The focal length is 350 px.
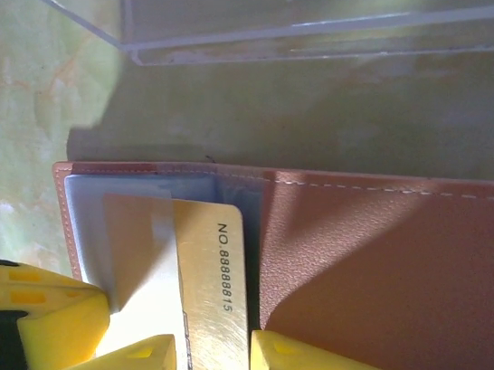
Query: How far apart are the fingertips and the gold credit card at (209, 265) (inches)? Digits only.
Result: 0.9
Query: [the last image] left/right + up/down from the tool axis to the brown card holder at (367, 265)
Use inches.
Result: right: 1.3; up: 1.2
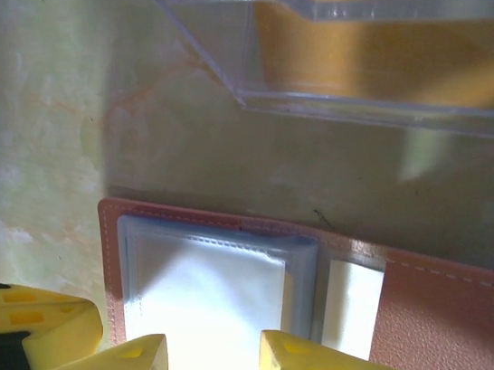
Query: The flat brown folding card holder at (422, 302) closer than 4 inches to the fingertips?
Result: yes
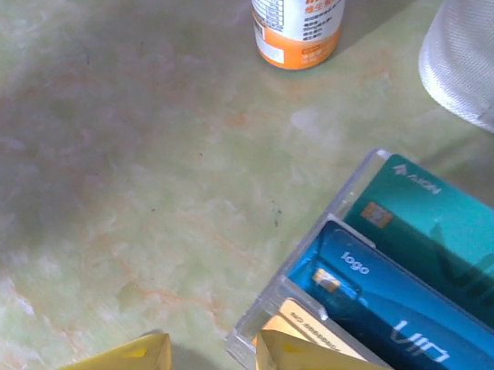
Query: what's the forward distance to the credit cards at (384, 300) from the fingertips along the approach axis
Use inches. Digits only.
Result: 1.9
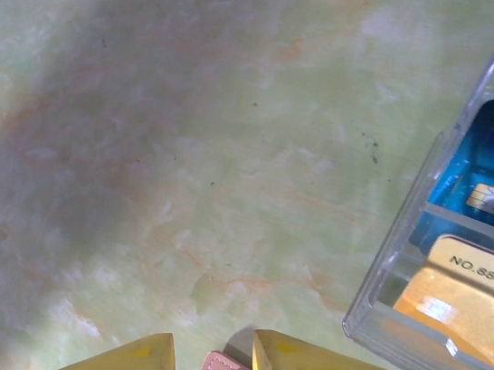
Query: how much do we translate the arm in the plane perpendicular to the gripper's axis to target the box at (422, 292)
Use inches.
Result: right: 2.7; up: 0.0
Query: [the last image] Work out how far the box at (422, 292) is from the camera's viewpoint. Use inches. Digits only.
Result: 4.5
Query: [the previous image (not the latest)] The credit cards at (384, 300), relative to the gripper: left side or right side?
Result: right
